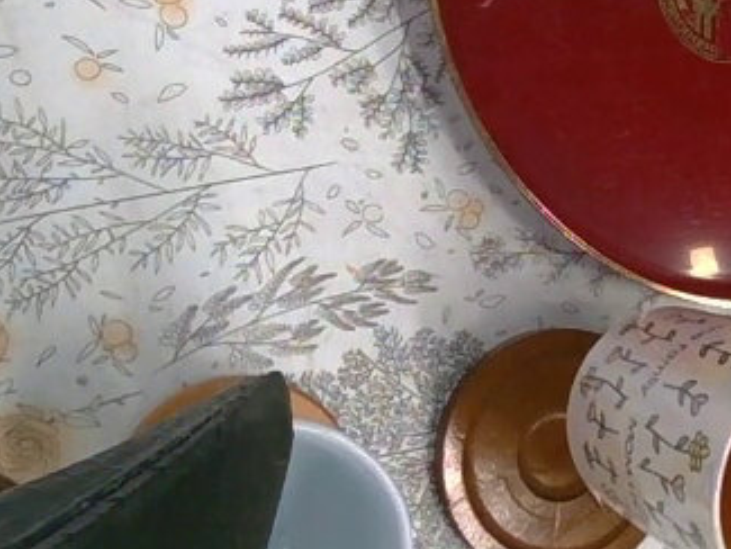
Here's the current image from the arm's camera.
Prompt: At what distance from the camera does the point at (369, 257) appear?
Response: Its depth is about 40.3 cm.

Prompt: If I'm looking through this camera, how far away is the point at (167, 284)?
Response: The depth is 38.8 cm.

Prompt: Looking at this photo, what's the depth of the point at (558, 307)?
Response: Approximately 41.9 cm.

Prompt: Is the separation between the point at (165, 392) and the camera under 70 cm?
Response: yes

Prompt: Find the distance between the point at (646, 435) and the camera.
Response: About 30.1 cm.

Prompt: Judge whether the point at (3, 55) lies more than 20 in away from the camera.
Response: no

